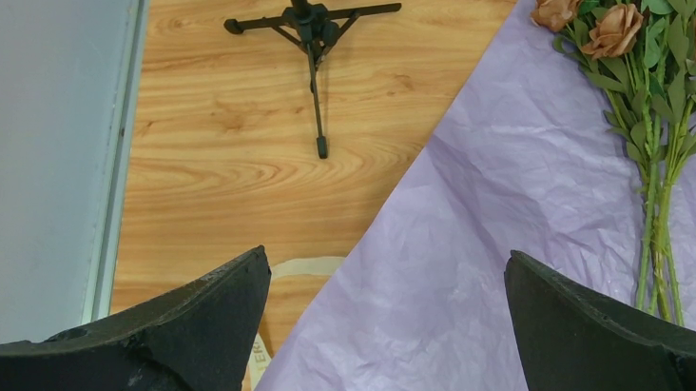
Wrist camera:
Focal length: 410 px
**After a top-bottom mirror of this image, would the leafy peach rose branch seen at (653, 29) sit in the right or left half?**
right

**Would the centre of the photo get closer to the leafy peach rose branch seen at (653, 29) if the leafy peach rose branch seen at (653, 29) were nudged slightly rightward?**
no

